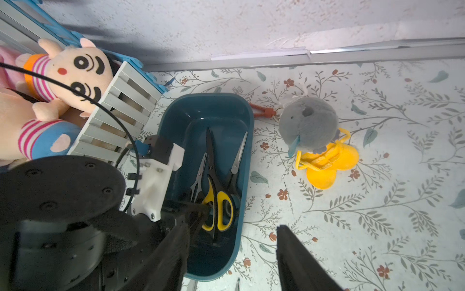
<question>Which way is the grey plush toy from the hand, and how far along each of the hand's axes? Answer in mm. Tell me briefly.</question>
<answer>Move 99 mm right, 17 mm up and 136 mm forward.</answer>
<question>Is the yellow-and-black scissors at pixel column 220, row 200 positioned to the left or right of the gripper in this frame? Tell me briefly.</question>
<answer>Easy: left.</answer>
<question>How much more forward travel do the fingers need to be level with the yellow-and-black scissors at pixel column 220, row 200? Answer in mm. Tell me briefly.</question>
<answer>About 138 mm, forward only.</answer>
